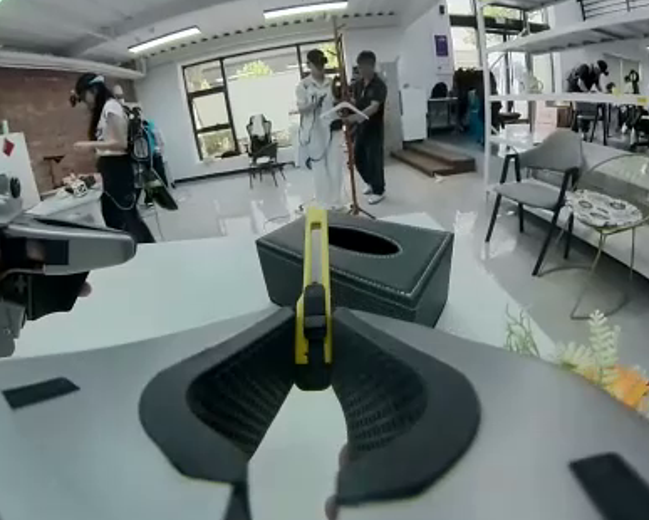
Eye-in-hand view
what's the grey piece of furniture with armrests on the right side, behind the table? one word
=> Chair
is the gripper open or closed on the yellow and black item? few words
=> Closed on it
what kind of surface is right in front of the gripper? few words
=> A white tabletop
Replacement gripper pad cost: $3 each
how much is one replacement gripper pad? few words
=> $3 each
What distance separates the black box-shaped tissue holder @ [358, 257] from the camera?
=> Relative to the camera, the black box-shaped tissue holder @ [358, 257] sits at a depth of 0.8ft.
